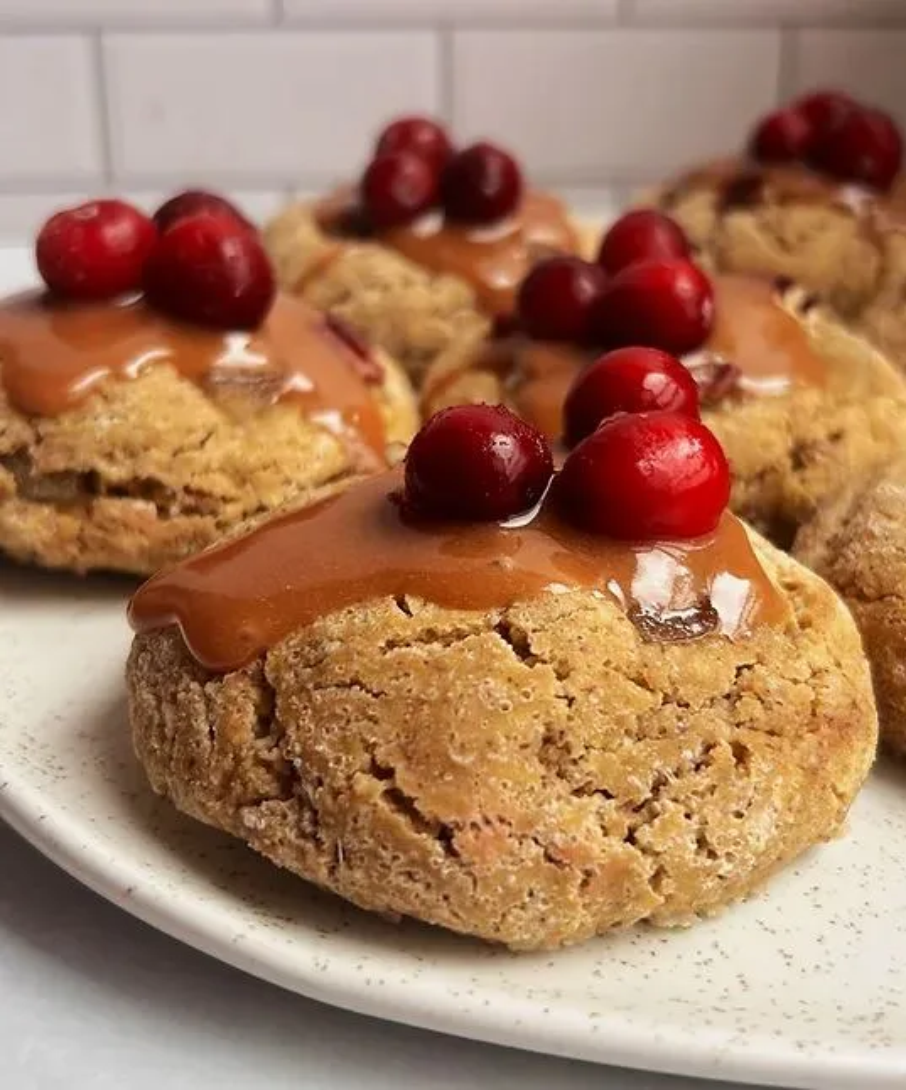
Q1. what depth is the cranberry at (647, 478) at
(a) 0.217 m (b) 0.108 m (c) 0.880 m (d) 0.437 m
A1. a

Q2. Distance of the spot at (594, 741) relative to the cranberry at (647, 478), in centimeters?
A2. 2.5 cm

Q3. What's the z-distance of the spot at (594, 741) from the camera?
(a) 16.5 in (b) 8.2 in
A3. b

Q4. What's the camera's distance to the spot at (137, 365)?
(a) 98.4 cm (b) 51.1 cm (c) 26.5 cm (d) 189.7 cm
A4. c

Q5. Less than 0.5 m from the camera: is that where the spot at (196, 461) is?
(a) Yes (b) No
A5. a

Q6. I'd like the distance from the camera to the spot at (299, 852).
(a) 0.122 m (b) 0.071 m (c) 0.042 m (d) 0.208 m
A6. d

